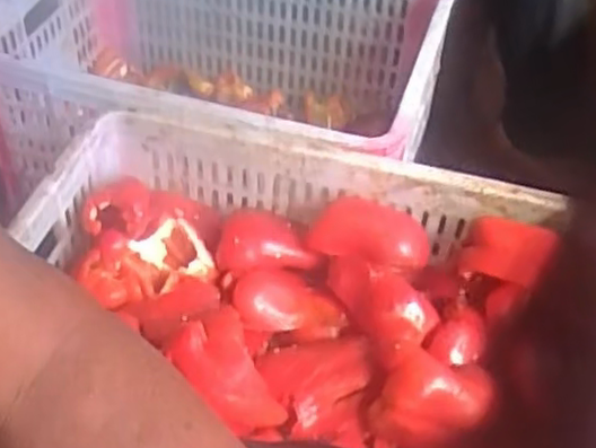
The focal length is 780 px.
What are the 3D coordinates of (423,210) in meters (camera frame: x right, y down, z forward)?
(0.116, -0.014, 0.749)

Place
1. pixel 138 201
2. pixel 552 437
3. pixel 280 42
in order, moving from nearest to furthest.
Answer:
pixel 552 437
pixel 138 201
pixel 280 42

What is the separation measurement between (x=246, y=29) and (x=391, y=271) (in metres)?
0.535

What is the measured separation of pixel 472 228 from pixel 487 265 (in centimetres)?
4.4

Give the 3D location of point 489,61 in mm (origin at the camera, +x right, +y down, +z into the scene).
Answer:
(267, -230, 1115)

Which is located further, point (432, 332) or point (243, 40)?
point (243, 40)

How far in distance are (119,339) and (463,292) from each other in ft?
1.468

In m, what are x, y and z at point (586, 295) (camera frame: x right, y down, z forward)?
(0.244, 0.059, 0.704)

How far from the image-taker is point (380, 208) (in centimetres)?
72.6

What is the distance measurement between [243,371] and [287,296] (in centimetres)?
12.5

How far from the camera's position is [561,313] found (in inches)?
27.05

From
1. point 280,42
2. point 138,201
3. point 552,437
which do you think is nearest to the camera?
point 552,437

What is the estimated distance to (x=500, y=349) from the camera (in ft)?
2.174

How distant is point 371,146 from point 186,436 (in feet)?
1.551

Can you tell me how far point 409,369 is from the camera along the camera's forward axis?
2.019 feet

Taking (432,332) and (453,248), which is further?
(453,248)

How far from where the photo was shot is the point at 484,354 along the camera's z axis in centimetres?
66.2

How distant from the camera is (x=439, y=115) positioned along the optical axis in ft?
3.998

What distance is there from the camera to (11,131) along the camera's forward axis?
921mm

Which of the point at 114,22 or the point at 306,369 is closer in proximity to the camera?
the point at 306,369

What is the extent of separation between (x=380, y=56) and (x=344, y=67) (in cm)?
5.7

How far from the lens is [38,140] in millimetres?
926

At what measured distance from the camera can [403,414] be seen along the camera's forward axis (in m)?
0.608
